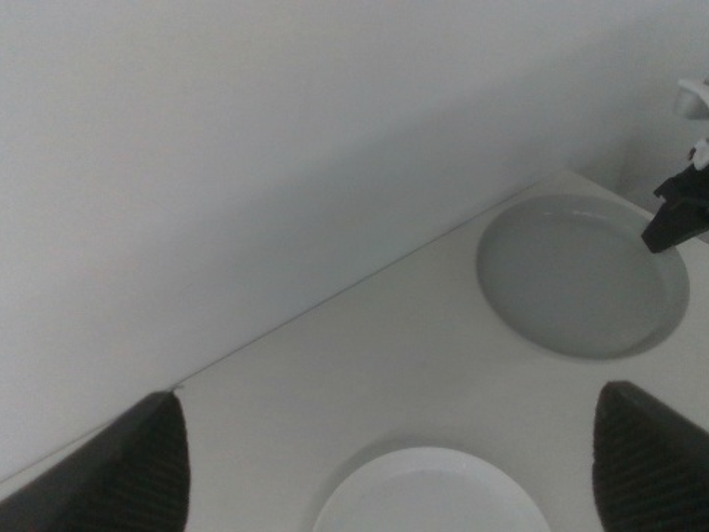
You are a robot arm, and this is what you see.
- Estimate the real-world distance between the pale white bowl seen at (429, 495) and the spot at (139, 469).
- 536 mm
- Find the depth of the pale white bowl seen at (429, 495).
- 595 mm
- The spot at (129, 89) or the spot at (139, 469), farther from camera?
- the spot at (129, 89)
- distance from the spot at (129, 89) to the spot at (53, 124)?
- 56 mm
- How distant is the spot at (254, 254) from the spot at (683, 411)?
- 429 mm
- In terms of depth, which comes first from the camera: the spot at (254, 254) or the spot at (53, 124)?
- the spot at (53, 124)
- Does the spot at (338, 70) fall at a range of less than 900 mm from the camera? (yes/no)
- yes
- What depth does the camera see the spot at (683, 411) at?
- 620 mm
